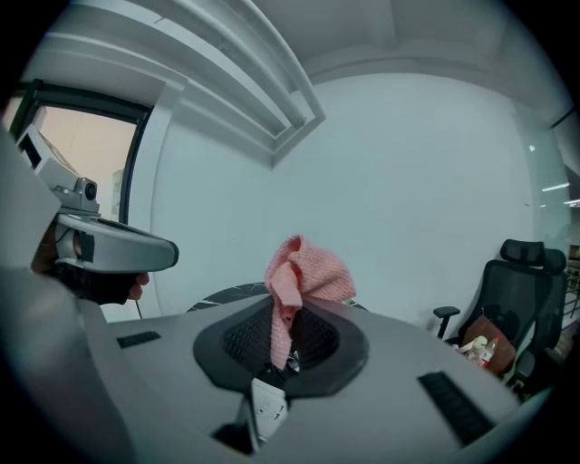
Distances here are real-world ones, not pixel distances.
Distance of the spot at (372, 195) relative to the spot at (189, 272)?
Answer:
~127.8 cm
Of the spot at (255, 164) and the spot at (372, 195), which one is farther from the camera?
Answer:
the spot at (255, 164)
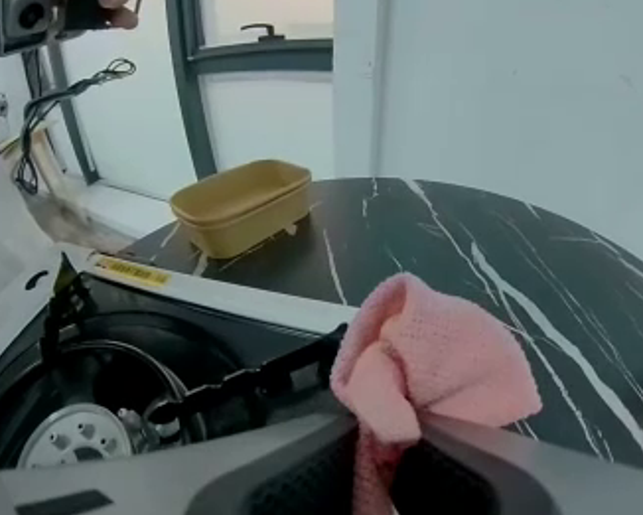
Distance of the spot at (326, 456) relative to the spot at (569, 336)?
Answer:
~25.9 cm
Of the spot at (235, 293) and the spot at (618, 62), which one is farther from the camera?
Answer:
the spot at (618, 62)
